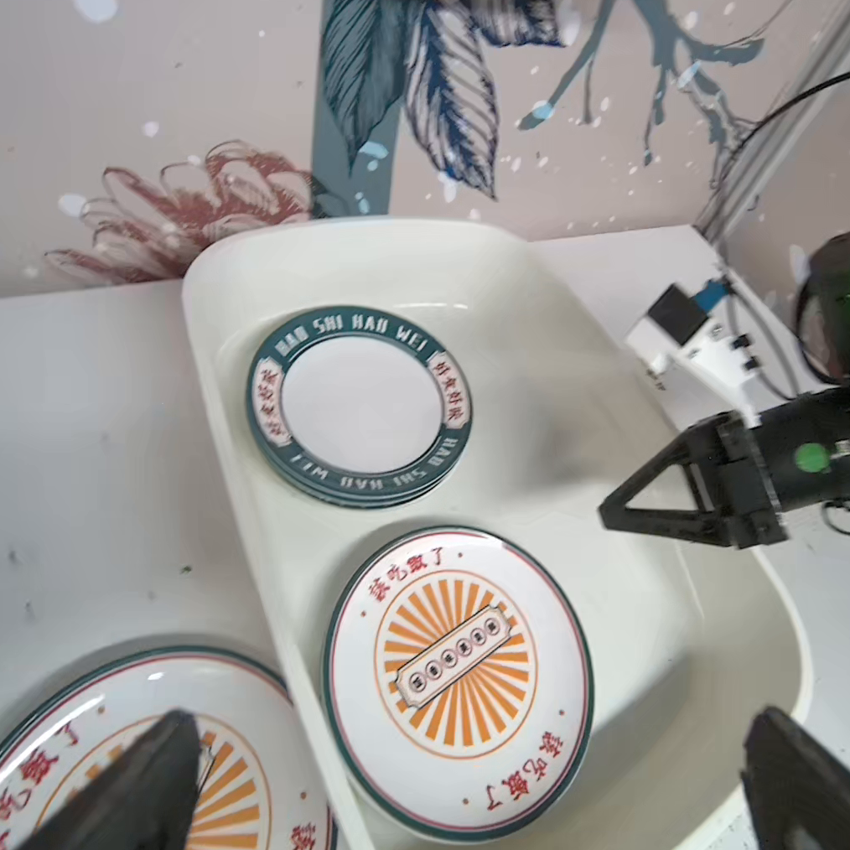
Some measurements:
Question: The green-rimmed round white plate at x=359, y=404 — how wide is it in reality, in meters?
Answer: 0.180 meters

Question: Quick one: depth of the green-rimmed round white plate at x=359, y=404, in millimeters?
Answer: 467 millimeters

